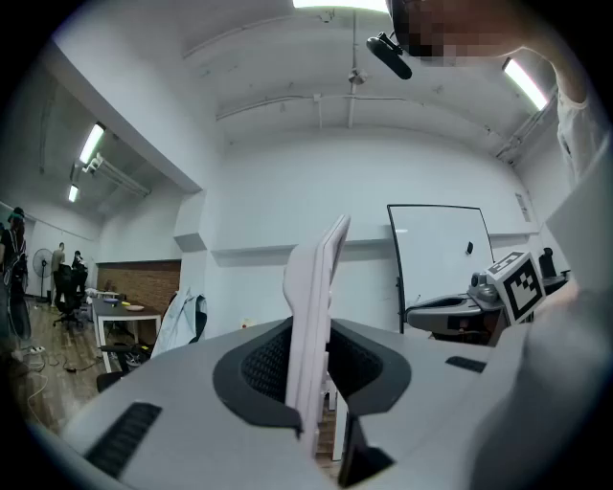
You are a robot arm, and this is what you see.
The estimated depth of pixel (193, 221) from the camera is 1.25 m.
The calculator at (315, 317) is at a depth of 0.07 m.
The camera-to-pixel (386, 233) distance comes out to 1.15 m.
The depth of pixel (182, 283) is 1.25 m.
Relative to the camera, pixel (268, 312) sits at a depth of 1.26 m.
